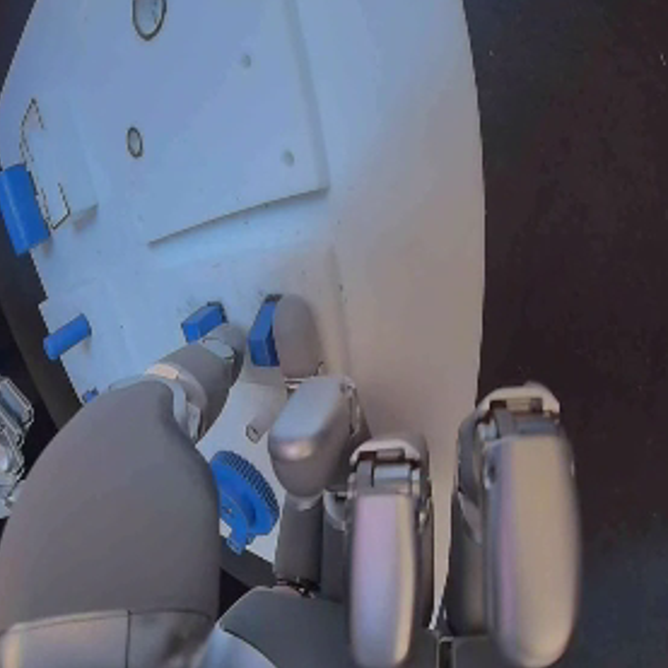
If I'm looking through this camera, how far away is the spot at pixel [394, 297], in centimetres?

11.9 cm

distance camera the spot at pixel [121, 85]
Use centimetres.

12.1 cm

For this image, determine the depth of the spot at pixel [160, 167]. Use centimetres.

13.2 cm

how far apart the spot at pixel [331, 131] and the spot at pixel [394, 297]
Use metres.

0.050 m

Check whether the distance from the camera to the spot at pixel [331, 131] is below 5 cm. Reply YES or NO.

NO

